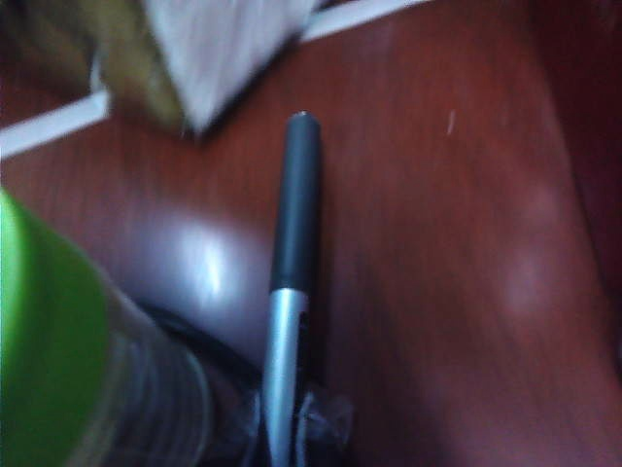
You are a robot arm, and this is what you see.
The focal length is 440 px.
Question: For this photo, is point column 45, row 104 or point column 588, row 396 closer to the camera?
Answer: Point column 588, row 396

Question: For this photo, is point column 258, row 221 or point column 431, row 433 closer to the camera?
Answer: Point column 431, row 433

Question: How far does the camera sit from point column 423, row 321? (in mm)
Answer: 118 millimetres

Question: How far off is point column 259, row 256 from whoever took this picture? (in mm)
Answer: 129 millimetres

